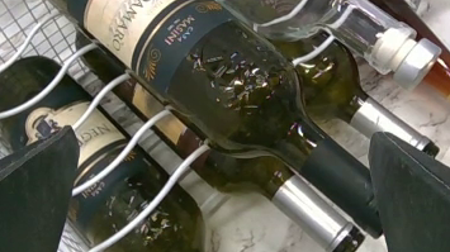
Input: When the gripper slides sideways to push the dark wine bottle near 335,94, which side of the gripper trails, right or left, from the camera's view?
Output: Left
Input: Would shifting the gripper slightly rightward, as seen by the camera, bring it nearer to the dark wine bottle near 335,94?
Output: Yes
